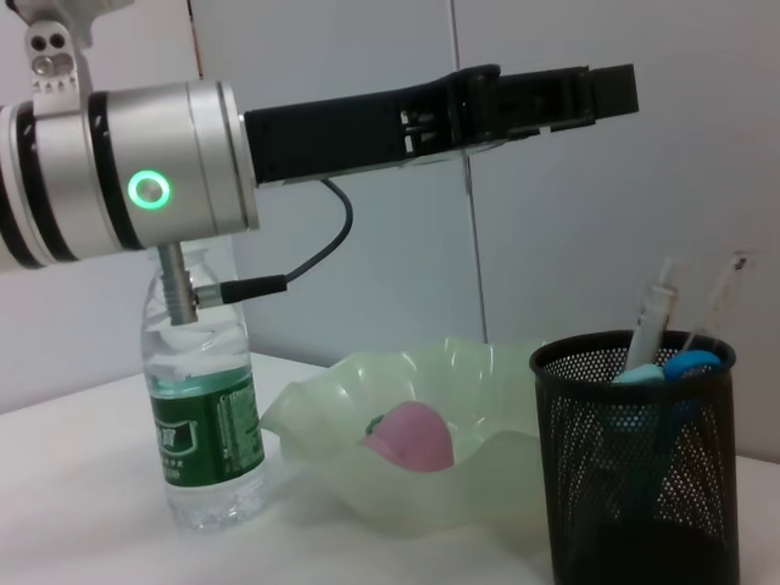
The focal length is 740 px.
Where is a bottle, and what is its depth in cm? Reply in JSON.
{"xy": [196, 362], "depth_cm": 41.2}
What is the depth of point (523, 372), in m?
0.517
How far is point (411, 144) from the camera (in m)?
0.275
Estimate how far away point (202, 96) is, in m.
0.264
